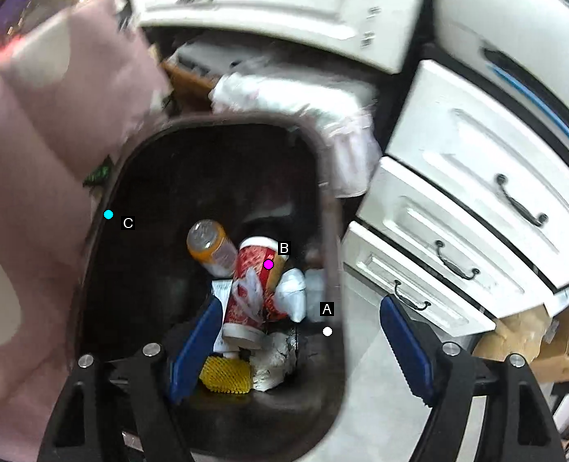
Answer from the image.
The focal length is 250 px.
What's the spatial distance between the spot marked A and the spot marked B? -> approximately 24.2cm
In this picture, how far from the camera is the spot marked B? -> approximately 38.0cm
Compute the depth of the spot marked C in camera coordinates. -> approximately 18.9cm
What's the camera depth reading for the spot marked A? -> approximately 14.4cm
